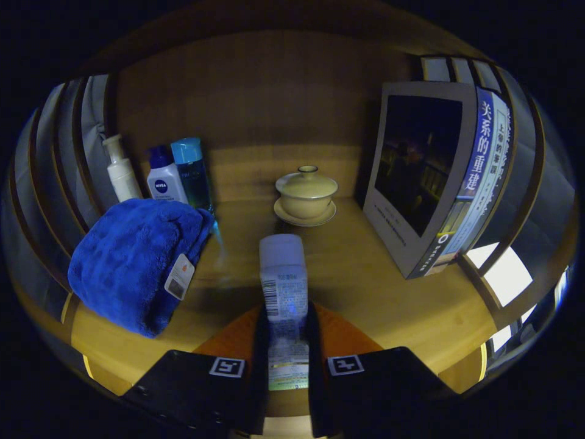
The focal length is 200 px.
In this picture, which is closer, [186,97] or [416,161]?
[416,161]

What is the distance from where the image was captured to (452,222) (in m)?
0.147

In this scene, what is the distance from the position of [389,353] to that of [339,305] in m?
0.129

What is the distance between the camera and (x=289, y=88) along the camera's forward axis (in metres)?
0.243

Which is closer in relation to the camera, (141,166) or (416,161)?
(416,161)

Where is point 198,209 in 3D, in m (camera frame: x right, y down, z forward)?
(-0.126, -0.016, 0.247)

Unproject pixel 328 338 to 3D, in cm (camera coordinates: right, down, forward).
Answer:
(2.0, 7.2, 8.7)

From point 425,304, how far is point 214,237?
300 millimetres

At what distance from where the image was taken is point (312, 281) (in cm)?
21.2

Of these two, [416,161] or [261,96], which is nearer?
[416,161]

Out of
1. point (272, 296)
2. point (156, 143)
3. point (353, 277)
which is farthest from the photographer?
point (156, 143)

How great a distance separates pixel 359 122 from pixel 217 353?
0.372 m

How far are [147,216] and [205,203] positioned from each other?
10.8 centimetres

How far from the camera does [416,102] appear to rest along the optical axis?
0.147 metres

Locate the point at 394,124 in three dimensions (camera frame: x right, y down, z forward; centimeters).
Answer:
(12.9, -13.9, 20.1)

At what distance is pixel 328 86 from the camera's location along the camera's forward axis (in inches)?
9.58

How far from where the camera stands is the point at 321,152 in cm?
32.1

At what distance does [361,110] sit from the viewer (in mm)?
272

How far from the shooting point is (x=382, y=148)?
9.55 inches

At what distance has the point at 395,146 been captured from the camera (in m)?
0.212

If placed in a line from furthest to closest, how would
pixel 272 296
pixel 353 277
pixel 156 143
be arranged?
pixel 156 143, pixel 353 277, pixel 272 296

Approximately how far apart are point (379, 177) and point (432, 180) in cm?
10.9

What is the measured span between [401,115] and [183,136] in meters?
0.325
